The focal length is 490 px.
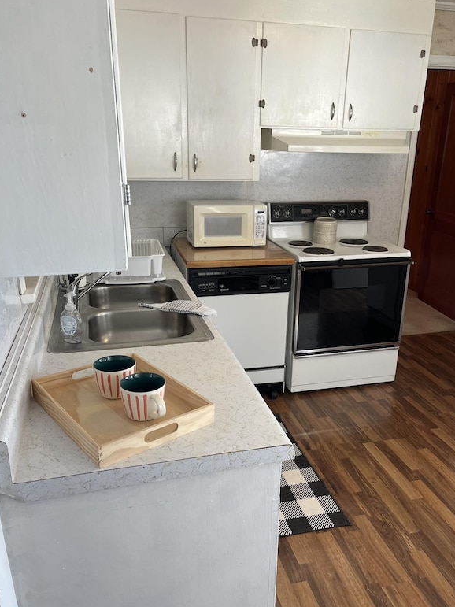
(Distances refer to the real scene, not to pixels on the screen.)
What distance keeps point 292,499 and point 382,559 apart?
0.45 meters

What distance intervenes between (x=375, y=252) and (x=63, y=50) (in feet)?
8.22

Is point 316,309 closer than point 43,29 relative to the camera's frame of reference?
No

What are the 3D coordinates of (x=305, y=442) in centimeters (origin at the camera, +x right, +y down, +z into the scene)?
(42, 74, 261)

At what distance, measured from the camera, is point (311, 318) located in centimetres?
296

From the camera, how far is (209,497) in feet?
3.73

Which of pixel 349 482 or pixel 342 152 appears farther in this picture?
pixel 342 152

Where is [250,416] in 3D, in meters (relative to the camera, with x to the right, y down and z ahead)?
(0.06, 0.29, 1.24)

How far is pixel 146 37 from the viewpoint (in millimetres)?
2643

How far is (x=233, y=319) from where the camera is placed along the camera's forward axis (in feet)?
9.40

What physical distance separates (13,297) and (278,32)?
230 cm

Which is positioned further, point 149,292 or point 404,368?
point 404,368

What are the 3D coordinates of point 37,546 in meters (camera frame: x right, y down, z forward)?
(-0.40, 0.52, 1.05)

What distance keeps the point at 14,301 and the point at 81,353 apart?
1.12 ft

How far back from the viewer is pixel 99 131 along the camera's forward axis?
2.68 ft

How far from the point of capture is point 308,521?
2055 millimetres

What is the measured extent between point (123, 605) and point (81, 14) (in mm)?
1215

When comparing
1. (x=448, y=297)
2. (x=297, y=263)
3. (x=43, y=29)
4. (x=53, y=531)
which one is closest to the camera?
(x=43, y=29)

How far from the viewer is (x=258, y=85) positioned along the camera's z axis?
2.85 meters

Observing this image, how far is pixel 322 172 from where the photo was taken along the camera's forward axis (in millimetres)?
3469

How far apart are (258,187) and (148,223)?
80 centimetres

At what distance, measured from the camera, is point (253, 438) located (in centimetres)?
115

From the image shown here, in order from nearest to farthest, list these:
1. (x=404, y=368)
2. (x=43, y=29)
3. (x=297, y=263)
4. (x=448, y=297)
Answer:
1. (x=43, y=29)
2. (x=297, y=263)
3. (x=404, y=368)
4. (x=448, y=297)
